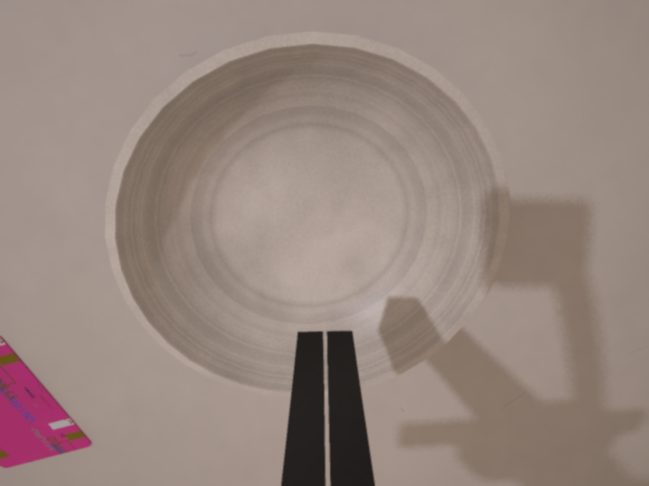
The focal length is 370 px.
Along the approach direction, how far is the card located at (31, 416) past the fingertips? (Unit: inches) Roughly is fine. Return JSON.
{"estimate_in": 2}
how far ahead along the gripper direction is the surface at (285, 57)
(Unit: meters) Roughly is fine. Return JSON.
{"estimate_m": 0.05}
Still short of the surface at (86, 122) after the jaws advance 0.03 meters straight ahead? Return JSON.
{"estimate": true}
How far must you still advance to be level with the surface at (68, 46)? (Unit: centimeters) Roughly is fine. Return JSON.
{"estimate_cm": 7}
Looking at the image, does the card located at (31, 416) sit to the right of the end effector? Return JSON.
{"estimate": false}
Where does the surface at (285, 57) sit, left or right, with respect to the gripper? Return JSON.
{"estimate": "left"}
